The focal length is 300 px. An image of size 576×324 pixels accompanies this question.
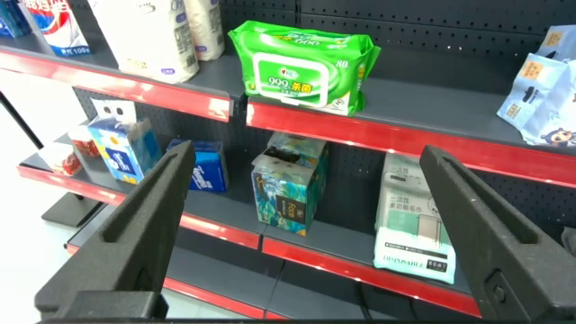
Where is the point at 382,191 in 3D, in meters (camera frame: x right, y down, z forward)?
(0.252, 0.065, 0.770)

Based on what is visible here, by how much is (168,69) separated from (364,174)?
64.9 cm

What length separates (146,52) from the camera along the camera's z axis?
1.856 ft

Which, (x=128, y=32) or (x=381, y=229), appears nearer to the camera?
(x=128, y=32)

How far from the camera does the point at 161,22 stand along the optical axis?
51.4 cm

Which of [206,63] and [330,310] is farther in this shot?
[330,310]

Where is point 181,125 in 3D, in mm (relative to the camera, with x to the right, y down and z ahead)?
(-405, -159, 1142)

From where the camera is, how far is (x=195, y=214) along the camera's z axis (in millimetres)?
933

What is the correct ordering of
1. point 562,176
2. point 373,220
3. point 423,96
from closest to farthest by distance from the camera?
point 562,176 → point 423,96 → point 373,220

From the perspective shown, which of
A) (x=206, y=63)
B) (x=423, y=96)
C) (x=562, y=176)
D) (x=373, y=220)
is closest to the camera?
(x=562, y=176)

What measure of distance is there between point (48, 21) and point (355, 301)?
1157mm

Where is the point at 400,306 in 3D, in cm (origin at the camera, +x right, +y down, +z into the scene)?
(39.0, 47.8, 99.6)

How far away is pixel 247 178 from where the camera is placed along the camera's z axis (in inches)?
40.04

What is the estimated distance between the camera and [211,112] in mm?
561

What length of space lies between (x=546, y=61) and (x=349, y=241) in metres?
0.567

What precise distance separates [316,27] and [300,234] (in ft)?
1.761

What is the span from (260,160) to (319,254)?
29.2 centimetres

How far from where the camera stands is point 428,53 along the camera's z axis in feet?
2.058

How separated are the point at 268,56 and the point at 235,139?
2.141 feet

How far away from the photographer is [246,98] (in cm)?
54.3

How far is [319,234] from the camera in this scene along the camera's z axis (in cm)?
81.4

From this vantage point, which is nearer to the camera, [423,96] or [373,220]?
[423,96]

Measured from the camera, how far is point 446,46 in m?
0.614
